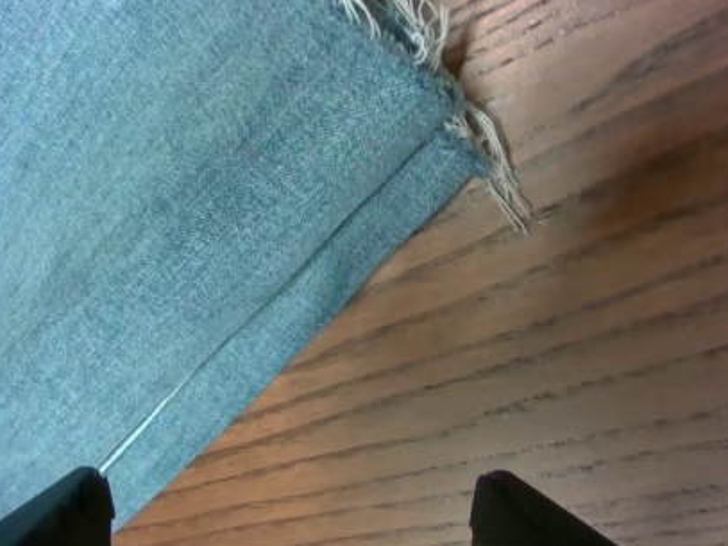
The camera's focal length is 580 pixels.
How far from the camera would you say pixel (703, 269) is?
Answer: 12.7 cm
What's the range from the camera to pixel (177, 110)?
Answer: 15.4 cm
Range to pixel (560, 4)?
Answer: 12.2 cm
